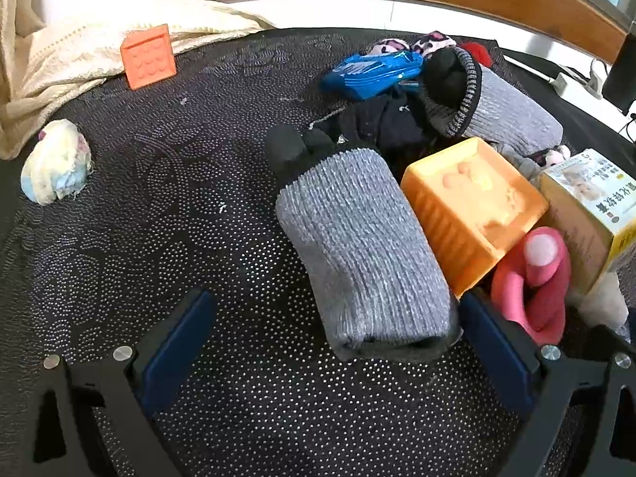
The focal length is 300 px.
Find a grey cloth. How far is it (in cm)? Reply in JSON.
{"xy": [385, 300], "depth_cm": 9.0}
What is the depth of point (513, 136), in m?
0.15
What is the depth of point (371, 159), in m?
0.12
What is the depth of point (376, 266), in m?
0.09
